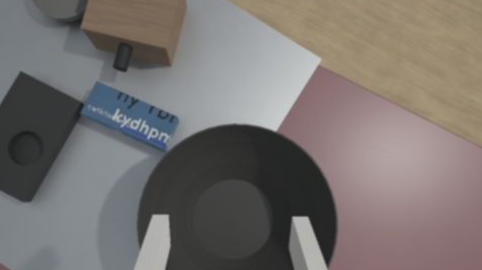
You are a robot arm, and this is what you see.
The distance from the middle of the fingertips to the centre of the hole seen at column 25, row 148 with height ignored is 16 centimetres.
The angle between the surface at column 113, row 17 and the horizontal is 0°.
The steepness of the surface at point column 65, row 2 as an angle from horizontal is 0°.
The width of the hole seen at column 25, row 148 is 3 centimetres.
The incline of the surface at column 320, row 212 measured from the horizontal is 66°.
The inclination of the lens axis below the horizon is 78°.
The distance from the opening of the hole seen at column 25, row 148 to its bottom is 1 centimetre.
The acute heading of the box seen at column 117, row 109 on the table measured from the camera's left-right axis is 23°.
